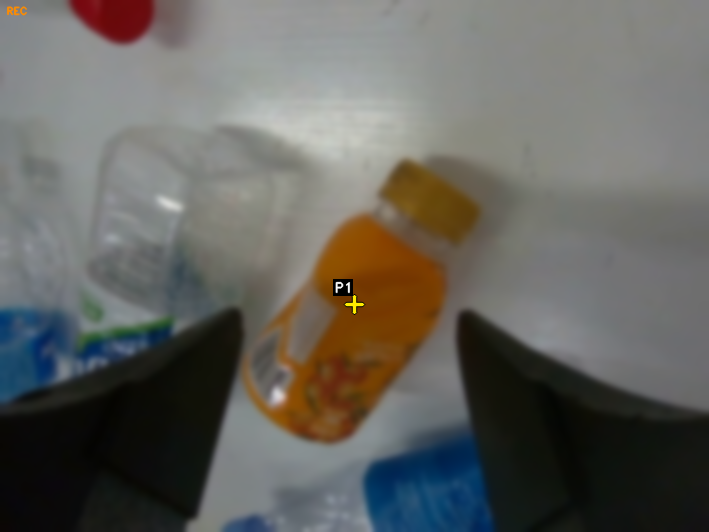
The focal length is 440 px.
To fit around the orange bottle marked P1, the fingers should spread 5.2 cm.
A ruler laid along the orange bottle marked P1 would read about 11.5 cm.
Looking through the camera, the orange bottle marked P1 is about 16.3 cm away.
